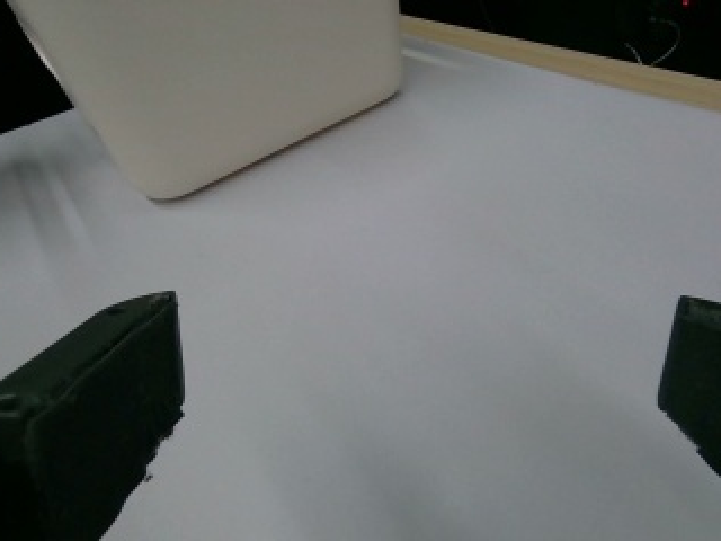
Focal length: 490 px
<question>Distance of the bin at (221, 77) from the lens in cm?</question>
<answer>32.0</answer>
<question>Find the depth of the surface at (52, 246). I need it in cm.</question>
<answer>34.6</answer>
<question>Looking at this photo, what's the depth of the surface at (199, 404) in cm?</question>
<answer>22.7</answer>
